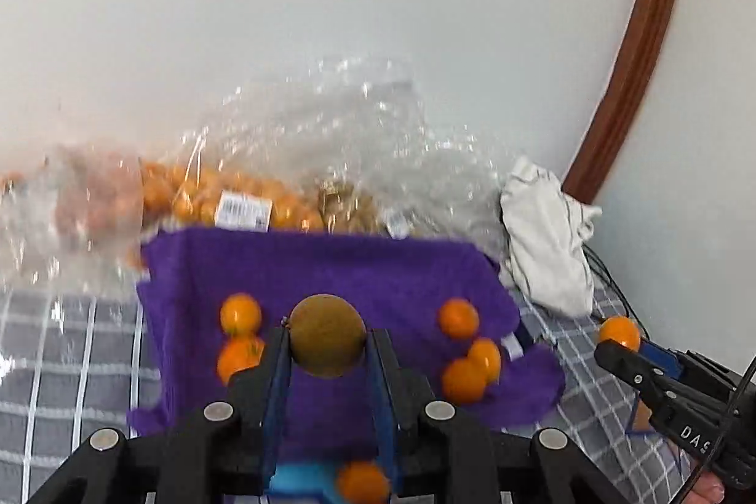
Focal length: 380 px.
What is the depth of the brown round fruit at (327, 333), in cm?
12.4
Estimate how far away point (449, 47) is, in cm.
43.9
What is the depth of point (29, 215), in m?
0.260
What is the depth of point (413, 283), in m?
0.395
